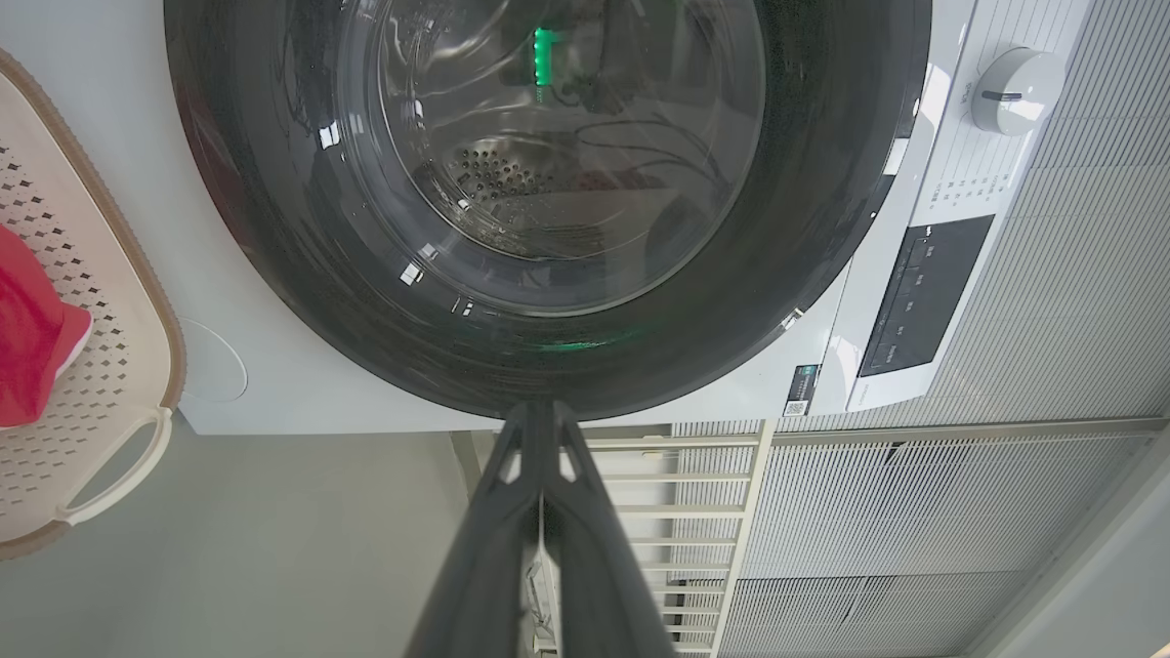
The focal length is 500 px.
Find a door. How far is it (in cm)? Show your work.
Pixel: (804, 243)
Endpoints: (212, 198), (882, 198)
Size in the image = 882 − 212 = 670 px
True size ≈ 47.7 cm
Distance from the camera = focal length × true size / size in the image = 500 × 47.7 / 670 = 35.6 cm
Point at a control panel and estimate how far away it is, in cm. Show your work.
Pixel: (922, 293)
Endpoints: (894, 371), (951, 222)
Size in the image = √((951 − 894)² + (371 − 222)²) = 160 px
True size ≈ 15.1 cm
Distance from the camera = focal length × true size / size in the image = 500 × 15.1 / 160 = 47.2 cm
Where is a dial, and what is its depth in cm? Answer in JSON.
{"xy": [1010, 85], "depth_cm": 33.2}
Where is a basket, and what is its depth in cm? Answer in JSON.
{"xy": [139, 314], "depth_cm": 40.1}
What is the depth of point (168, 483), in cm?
56.4
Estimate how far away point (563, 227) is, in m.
0.430
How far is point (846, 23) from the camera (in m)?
0.291
